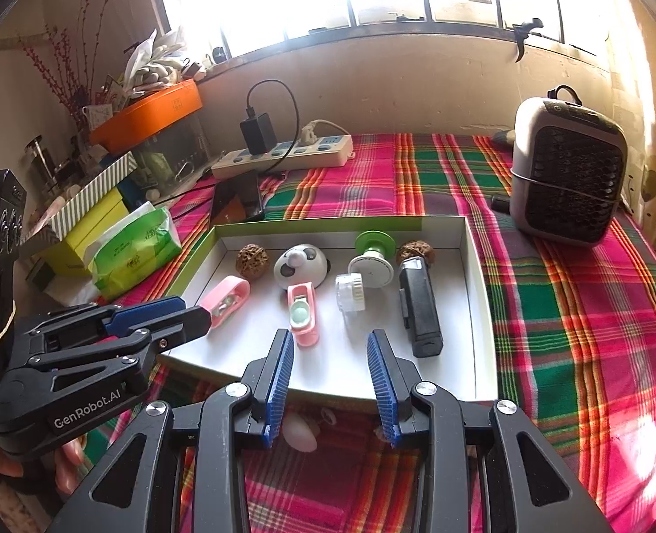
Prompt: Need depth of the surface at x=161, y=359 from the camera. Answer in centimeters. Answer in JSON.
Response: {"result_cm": 17.5}

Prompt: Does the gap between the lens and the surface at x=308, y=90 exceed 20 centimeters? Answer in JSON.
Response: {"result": true}

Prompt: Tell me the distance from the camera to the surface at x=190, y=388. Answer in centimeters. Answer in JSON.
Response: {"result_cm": 17.6}

